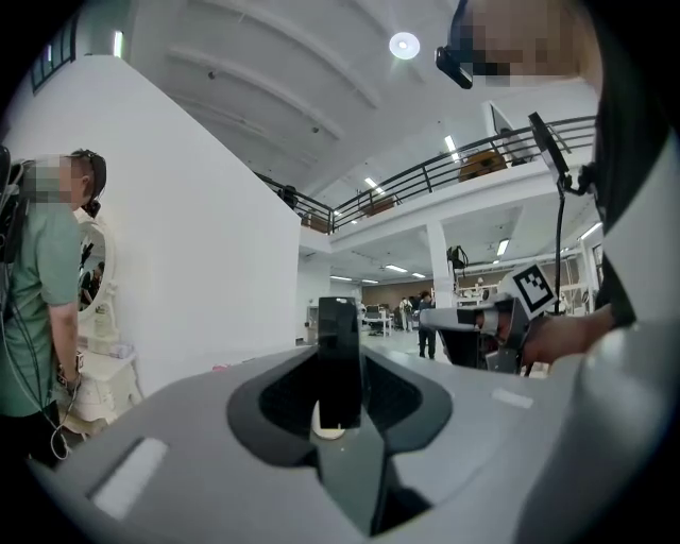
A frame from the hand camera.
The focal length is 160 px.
camera to the point at (267,234) distance pls
It's 135 cm away.
Depth to the point at (259,135), please.
The depth is 385 cm.
The point at (321,141) nearer to the lens than the point at (447,140)? (yes/no)
No.
Need to know if the point at (464,200) is further from the camera than the point at (236,361). (yes/no)
Yes.
Please verify whether the lens is less than 700 cm from the point at (317,179). (yes/no)
Yes.
distance the point at (259,135) and the point at (464,200)
They're about 580 cm apart.
